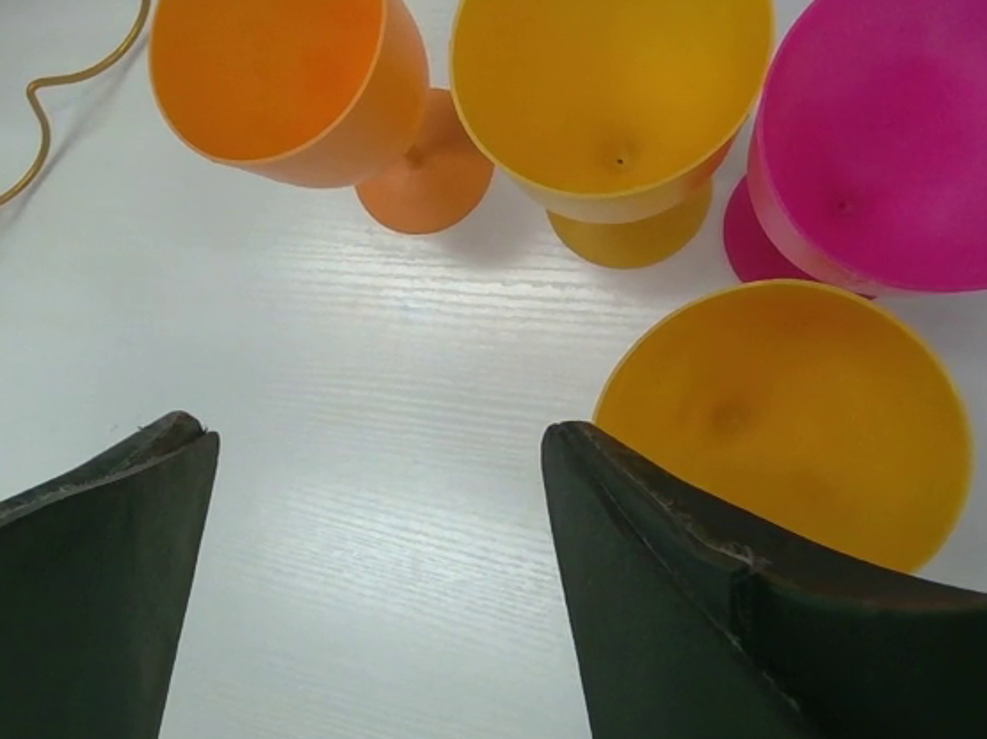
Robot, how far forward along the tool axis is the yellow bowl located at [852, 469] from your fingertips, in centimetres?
2.4
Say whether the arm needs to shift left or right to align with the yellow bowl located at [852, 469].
right
